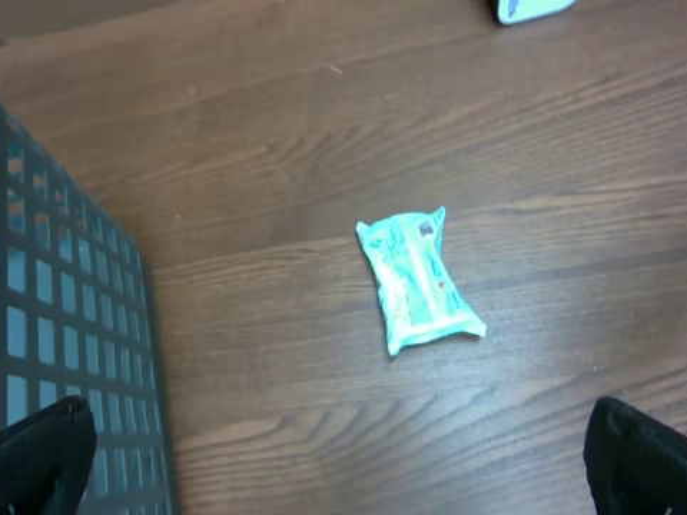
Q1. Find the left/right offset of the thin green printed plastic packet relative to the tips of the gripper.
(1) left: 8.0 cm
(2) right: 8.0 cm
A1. (2)

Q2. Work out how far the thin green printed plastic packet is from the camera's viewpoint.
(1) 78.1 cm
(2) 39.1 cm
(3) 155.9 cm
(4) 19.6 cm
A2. (2)

